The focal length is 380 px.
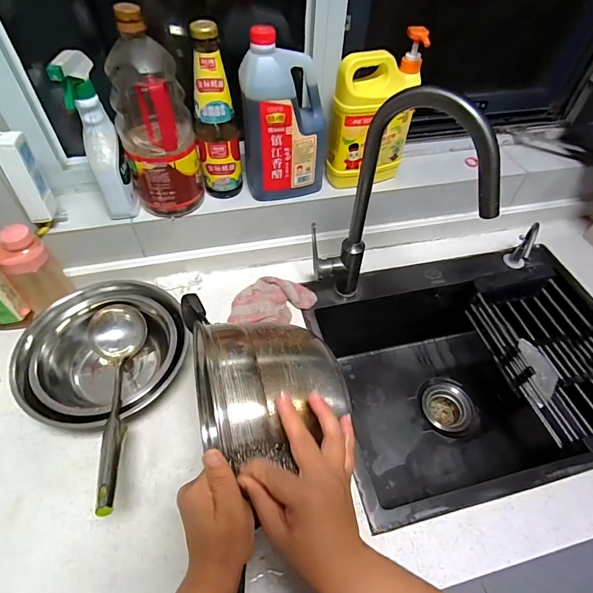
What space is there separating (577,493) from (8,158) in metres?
0.933

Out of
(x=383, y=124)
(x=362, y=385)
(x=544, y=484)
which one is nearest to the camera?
(x=383, y=124)

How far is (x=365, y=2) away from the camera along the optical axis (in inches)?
25.75

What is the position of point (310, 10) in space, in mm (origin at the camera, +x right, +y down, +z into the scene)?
(22, -445, 598)

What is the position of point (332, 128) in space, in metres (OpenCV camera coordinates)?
(0.064, -0.298, 0.683)

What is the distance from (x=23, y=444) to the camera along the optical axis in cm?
54.6

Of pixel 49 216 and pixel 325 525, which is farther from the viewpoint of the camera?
pixel 49 216

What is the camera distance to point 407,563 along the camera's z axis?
0.489 meters

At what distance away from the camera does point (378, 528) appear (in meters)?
0.510

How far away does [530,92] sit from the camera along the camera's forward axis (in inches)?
32.40

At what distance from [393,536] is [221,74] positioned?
0.691m

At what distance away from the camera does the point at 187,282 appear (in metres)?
0.722

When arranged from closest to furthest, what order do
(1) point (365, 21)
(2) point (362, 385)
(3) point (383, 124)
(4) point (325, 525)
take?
(4) point (325, 525) < (3) point (383, 124) < (1) point (365, 21) < (2) point (362, 385)

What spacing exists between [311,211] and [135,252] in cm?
36.0

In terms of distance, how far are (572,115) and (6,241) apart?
44.15 inches

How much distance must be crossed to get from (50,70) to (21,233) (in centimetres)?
22.4

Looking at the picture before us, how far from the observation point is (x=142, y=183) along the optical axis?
62.8 cm

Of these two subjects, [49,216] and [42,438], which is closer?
[42,438]

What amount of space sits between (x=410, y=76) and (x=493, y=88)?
29.4 centimetres

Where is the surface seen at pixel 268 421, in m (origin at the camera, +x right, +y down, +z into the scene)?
(-0.027, 0.119, 0.366)

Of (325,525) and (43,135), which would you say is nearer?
(325,525)

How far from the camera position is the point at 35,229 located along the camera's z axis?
2.032 ft

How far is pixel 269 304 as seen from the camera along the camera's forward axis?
2.258ft
